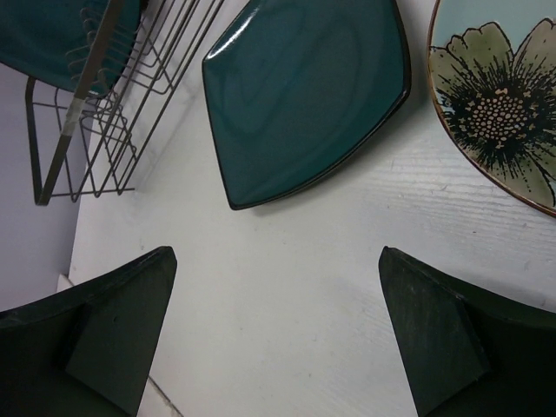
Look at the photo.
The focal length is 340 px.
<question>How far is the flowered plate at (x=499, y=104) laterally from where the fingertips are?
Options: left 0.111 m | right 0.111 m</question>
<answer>right 0.111 m</answer>
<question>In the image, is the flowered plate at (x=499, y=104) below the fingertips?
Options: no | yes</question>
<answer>no</answer>
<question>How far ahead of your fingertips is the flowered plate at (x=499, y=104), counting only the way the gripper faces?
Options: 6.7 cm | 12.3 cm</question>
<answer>6.7 cm</answer>
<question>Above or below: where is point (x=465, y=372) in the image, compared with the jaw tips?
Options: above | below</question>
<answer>below</answer>
